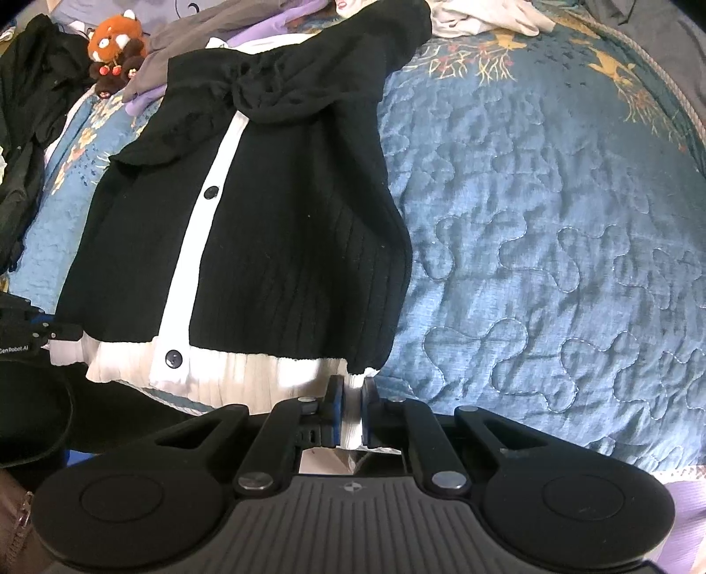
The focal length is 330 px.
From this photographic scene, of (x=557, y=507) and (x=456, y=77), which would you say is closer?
(x=557, y=507)

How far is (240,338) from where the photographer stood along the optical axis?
179 mm

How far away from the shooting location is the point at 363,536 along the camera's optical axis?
43 millimetres

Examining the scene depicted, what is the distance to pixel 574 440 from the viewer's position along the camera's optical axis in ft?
0.438

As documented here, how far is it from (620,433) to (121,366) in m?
0.337

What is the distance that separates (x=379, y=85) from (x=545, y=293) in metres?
0.190

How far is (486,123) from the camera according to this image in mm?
192

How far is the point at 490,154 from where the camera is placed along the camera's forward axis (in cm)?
18.2

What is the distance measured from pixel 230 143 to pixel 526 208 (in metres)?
0.226

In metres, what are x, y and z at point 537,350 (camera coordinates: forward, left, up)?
(0.145, -0.092, -0.021)

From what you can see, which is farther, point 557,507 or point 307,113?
point 307,113

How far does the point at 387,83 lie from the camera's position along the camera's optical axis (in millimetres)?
228

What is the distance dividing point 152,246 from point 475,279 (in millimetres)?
232

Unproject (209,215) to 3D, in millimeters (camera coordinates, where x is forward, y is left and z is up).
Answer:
(210, 102, 65)

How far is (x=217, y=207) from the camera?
21.1 centimetres

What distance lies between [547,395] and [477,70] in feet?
0.857

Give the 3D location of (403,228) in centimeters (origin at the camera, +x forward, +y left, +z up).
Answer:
(16.0, -2.5, 4.0)

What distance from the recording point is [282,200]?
0.195 m

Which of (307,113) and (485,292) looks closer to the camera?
(485,292)

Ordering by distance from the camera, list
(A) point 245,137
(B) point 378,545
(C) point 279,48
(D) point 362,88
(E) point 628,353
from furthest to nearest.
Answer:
(C) point 279,48 → (A) point 245,137 → (D) point 362,88 → (E) point 628,353 → (B) point 378,545

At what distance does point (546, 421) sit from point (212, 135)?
1.070ft

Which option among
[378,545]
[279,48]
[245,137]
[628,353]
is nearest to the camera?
[378,545]

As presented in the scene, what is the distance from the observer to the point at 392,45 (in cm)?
21.8
